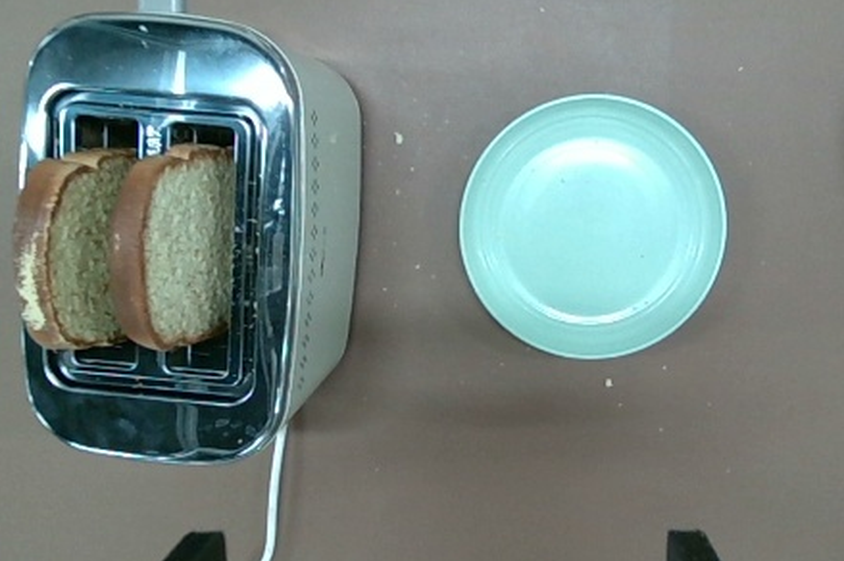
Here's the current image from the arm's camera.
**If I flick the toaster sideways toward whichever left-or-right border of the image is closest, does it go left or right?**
Left.

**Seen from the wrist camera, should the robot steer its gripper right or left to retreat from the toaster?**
Right.

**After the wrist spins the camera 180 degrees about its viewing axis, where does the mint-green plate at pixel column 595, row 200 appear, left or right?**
Left.

